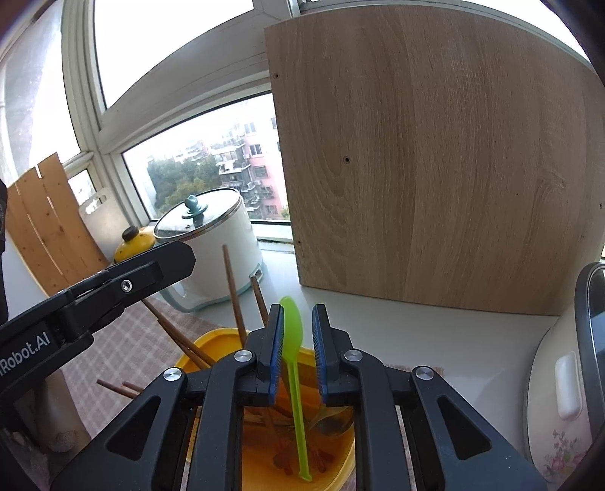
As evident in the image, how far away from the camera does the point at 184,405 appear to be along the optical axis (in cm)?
6.0

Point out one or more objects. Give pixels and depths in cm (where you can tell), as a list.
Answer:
- dull metal spoon (333, 423): 13.8 cm
- green spoon (293, 340)
- yellow tub (212, 336): 17.3 cm
- flat wood-grain board (435, 151): 20.9 cm

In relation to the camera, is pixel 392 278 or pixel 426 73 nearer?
pixel 426 73

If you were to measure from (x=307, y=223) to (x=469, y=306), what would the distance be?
0.927 feet

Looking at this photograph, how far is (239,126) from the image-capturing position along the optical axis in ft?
1.34

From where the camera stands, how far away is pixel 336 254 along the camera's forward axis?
33.6 cm

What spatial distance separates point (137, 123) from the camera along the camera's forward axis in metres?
0.40

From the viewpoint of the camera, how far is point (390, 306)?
1.079 ft

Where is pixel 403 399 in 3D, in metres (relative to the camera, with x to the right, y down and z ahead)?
(0.036, 0.051, 0.062)

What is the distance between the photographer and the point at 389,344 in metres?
0.28

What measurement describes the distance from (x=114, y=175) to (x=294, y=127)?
70.6 centimetres

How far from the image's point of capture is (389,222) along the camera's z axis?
0.28 metres

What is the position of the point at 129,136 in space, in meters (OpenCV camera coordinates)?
(-0.446, -0.304, 0.438)

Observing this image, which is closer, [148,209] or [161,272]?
[161,272]

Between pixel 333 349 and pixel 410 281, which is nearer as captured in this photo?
pixel 333 349

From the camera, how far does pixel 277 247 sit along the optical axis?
19.53 inches

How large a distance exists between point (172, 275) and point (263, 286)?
1.054ft

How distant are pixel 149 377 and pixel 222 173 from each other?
45.3 centimetres
